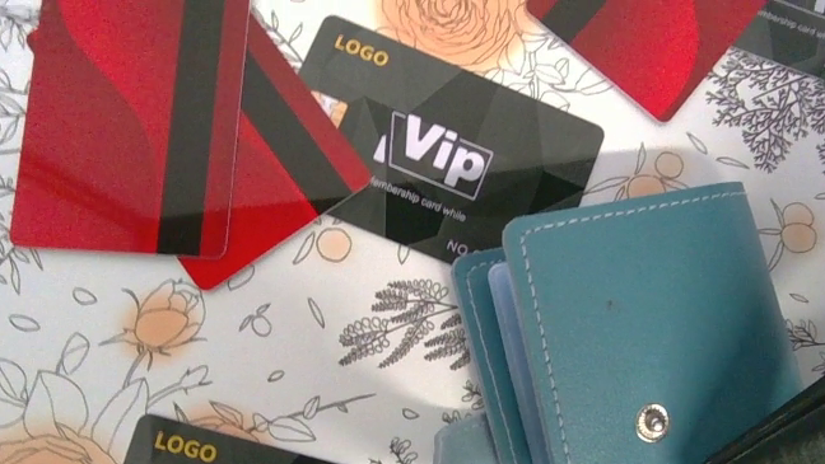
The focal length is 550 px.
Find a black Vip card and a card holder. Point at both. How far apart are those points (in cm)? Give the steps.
Black Vip card: pixel (478, 155), depth ≈ 15.3 cm
Card holder: pixel (662, 362), depth ≈ 12.7 cm
Difference across the image ≈ 6.8 cm
Depth difference = 15.3 − 12.7 = 2.6 cm
Straight-line distance = √(difference across the image² + depth difference²) = √(6.8² + 2.6²) = 7.3 cm
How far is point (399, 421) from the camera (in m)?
0.14
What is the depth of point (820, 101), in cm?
16.5
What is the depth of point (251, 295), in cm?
14.4
